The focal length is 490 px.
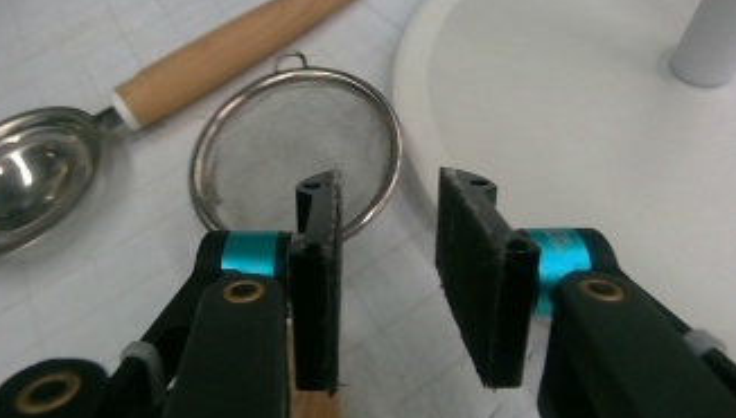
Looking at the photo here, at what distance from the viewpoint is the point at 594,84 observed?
170mm

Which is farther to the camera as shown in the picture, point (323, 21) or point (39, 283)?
point (323, 21)

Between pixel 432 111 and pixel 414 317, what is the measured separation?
0.235 ft

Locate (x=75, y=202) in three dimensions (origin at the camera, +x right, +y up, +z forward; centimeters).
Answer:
(-10.2, 0.2, 16.4)

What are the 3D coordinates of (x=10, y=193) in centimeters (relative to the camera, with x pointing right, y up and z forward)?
(-13.4, 0.6, 17.5)

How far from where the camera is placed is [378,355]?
14.1cm

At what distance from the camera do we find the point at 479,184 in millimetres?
96

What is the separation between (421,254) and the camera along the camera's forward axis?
15.6 cm

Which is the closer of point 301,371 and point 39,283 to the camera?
point 301,371

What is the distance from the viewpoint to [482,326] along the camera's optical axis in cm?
8.0

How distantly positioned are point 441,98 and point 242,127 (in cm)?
7.8

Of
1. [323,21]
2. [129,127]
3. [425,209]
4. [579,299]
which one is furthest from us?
[323,21]

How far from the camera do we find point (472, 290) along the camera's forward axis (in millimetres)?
85

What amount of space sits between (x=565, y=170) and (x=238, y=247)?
113 millimetres

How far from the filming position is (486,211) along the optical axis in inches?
3.31

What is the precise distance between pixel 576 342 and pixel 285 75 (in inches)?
6.27

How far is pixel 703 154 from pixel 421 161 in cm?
8.3

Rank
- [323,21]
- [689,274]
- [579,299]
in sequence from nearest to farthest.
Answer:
1. [579,299]
2. [689,274]
3. [323,21]

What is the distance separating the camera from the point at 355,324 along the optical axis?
0.147m

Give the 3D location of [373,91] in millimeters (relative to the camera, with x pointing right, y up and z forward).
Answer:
(2, 44, 185)

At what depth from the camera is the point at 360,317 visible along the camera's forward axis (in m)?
0.148

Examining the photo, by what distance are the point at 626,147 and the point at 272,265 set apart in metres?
0.127

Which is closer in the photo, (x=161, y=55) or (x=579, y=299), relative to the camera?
(x=579, y=299)
